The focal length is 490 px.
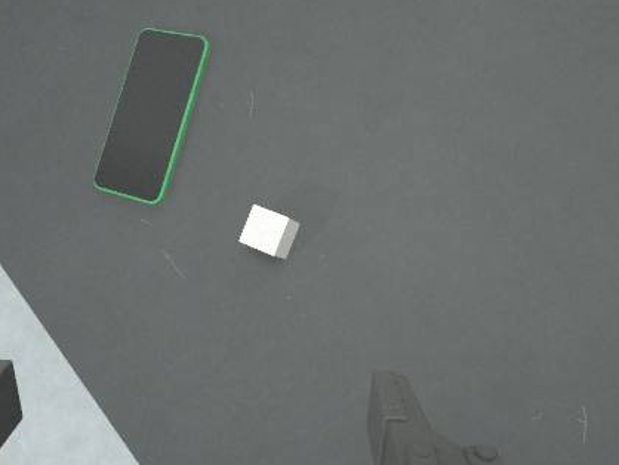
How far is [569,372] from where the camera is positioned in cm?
32.5

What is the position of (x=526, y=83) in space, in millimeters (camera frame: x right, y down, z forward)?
(154, -106, 354)

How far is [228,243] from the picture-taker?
39.7cm

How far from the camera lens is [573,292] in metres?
0.330

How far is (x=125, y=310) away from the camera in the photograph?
0.414 meters

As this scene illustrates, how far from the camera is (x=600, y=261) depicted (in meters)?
0.328

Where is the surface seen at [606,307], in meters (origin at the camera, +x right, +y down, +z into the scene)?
(0.192, 0.049, 0.324)

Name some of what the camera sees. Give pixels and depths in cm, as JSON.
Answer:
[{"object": "block", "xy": [270, 231], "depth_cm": 35.8}, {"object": "phone", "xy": [151, 114], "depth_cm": 42.2}]

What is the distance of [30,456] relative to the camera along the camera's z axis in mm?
1326

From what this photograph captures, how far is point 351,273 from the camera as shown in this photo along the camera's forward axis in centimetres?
36.9

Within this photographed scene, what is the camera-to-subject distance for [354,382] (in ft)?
1.175
